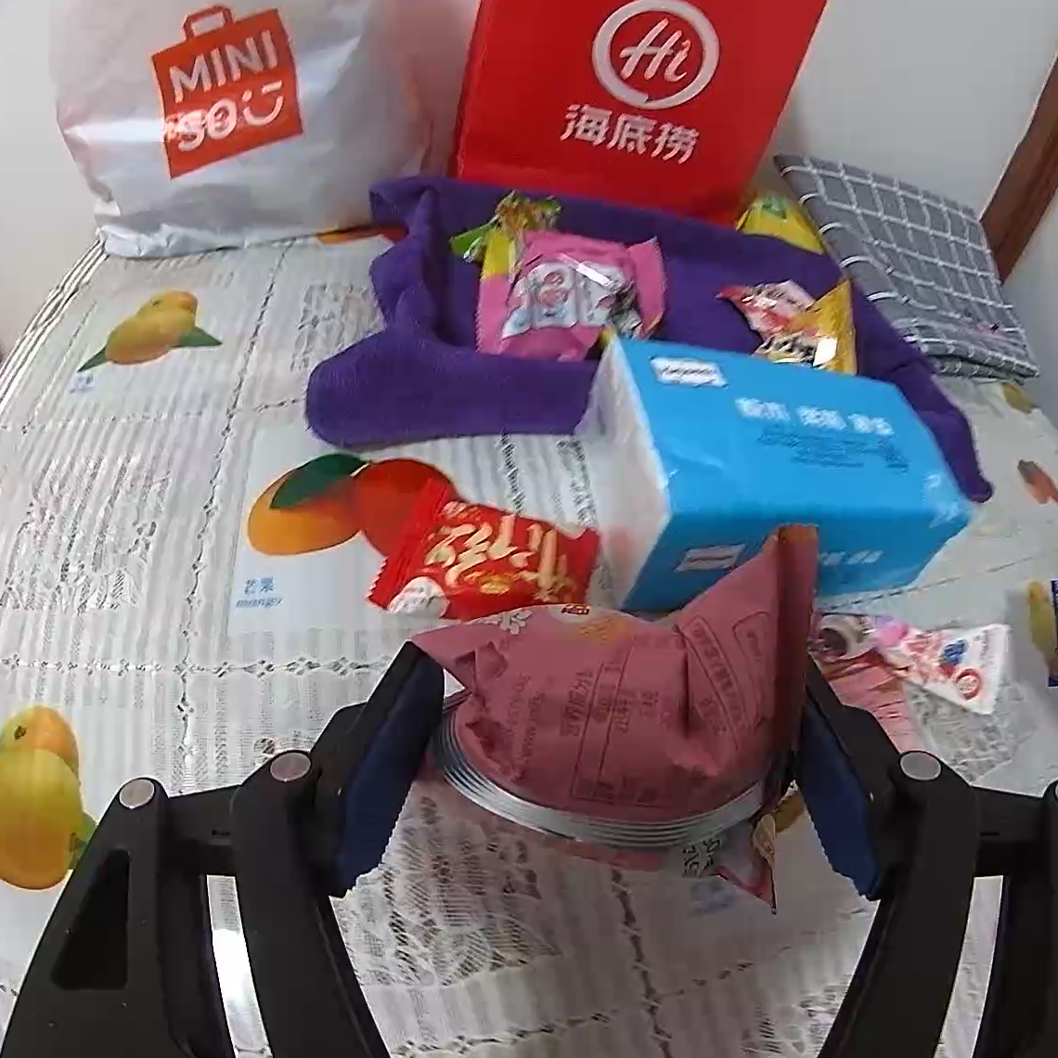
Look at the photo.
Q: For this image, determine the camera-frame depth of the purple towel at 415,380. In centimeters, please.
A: I'd say 20.7 centimeters.
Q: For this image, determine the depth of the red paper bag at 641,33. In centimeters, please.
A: I'd say 27.4 centimeters.
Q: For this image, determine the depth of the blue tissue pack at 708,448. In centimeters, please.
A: I'd say 18.2 centimeters.
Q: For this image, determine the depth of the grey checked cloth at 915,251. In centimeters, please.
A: I'd say 49.1 centimeters.
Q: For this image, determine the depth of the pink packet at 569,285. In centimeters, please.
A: I'd say 23.0 centimeters.
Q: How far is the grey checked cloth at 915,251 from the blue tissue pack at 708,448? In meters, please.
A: Close to 0.492 meters.
